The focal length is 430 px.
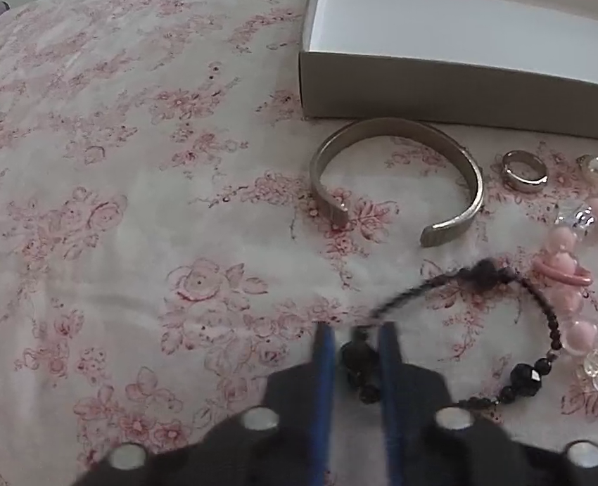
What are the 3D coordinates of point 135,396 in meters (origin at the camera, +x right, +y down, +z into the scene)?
(-0.052, 0.048, 0.123)

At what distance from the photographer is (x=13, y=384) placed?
0.125 meters

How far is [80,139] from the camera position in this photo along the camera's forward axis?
0.660ft

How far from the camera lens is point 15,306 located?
144 mm

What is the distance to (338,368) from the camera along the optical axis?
12.5 cm

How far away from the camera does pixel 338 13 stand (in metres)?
0.262

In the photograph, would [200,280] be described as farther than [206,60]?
No

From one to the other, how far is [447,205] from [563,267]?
5.1cm

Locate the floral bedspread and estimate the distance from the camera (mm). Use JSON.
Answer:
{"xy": [76, 209], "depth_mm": 172}

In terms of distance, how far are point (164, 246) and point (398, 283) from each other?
0.281 ft

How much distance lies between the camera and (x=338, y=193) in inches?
6.58

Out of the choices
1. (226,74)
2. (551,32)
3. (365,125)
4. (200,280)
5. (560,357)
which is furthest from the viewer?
(551,32)

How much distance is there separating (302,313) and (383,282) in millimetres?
29

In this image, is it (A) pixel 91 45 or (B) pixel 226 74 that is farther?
(A) pixel 91 45

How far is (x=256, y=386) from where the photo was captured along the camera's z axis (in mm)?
124

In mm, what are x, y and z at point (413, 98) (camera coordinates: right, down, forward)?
(49, -64, 177)

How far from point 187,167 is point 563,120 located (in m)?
0.176

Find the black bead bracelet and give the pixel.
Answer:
(487, 328)

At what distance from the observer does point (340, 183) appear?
170mm
